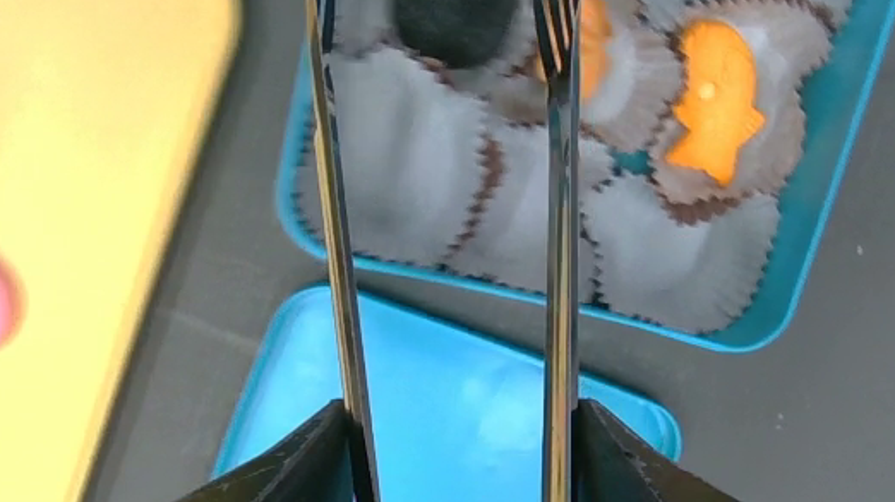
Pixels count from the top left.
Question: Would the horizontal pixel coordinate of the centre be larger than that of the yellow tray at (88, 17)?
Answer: Yes

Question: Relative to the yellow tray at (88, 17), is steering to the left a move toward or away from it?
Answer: Toward

